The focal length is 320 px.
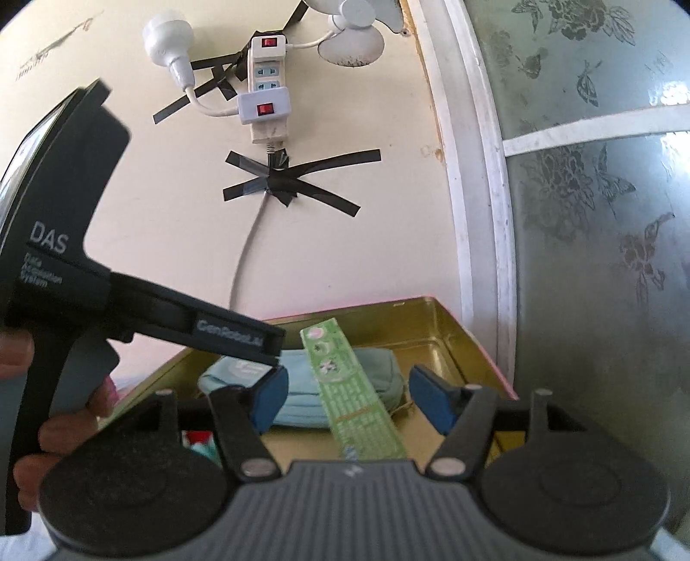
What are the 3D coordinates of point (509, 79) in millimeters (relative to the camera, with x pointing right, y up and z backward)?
(203, 285, -312)

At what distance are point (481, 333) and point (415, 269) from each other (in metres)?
0.153

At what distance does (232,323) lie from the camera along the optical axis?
0.379ft

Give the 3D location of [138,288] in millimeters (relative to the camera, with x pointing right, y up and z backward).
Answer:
(-64, 3, -81)

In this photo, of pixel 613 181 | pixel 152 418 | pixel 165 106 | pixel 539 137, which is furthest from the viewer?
pixel 165 106

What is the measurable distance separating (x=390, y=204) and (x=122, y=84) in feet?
1.674

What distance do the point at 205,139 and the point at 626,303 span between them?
56.9 centimetres

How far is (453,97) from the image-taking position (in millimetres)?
392

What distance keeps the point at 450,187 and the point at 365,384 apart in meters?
0.346

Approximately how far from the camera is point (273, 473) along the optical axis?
0.055 m

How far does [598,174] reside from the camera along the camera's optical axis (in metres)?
0.232

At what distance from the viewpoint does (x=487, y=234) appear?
447 millimetres

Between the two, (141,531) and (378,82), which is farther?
(378,82)

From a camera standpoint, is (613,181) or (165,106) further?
(165,106)

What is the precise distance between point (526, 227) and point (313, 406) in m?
0.346

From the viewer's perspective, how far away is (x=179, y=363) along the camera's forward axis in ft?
1.064

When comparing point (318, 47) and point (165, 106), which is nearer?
point (318, 47)

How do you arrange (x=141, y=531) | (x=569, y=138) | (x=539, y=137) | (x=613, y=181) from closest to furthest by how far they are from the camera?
(x=141, y=531) < (x=613, y=181) < (x=569, y=138) < (x=539, y=137)

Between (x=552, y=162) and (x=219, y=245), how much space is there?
458 mm

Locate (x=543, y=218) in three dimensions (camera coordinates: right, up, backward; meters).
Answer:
(0.236, 0.099, -0.343)

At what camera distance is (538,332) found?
1.308 feet

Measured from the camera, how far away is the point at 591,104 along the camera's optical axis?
0.206 m

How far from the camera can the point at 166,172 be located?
402 millimetres
